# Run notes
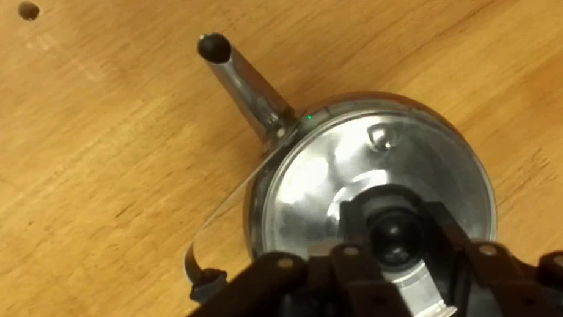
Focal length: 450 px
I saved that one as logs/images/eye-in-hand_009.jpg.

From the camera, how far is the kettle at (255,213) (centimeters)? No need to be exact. Around 17 cm.
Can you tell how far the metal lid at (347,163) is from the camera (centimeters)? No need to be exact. Around 17 cm.
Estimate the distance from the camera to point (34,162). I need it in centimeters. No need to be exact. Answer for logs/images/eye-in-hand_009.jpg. Around 25 cm.
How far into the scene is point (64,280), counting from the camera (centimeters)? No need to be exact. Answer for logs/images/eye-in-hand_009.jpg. Around 25 cm.
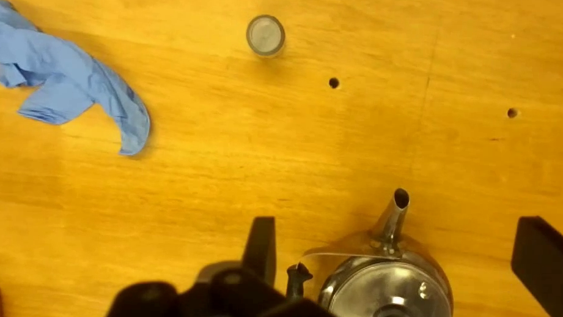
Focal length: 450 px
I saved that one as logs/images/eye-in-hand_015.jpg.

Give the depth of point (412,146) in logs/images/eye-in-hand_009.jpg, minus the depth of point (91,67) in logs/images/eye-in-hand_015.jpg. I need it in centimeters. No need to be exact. -22 cm.
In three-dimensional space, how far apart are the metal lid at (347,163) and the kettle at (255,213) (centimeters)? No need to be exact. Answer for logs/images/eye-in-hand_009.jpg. Around 4 cm.
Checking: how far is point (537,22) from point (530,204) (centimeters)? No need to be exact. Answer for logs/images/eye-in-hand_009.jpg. Around 11 cm.
